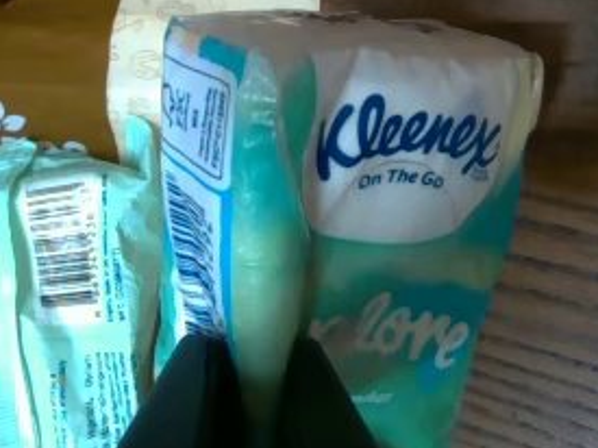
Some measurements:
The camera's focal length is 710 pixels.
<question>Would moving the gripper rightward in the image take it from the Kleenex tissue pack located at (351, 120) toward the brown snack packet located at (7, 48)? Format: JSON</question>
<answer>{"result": "no"}</answer>
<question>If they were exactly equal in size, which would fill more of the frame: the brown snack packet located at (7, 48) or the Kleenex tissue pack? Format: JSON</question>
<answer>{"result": "the Kleenex tissue pack"}</answer>
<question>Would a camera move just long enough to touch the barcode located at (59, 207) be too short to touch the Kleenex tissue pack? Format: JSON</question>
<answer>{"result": "no"}</answer>
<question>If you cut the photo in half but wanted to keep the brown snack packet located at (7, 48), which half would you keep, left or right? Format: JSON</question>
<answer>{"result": "left"}</answer>
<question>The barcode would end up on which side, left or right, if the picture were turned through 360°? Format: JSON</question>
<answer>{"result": "left"}</answer>
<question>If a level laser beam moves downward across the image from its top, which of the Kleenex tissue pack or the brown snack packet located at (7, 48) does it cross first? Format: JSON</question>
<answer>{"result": "the brown snack packet"}</answer>
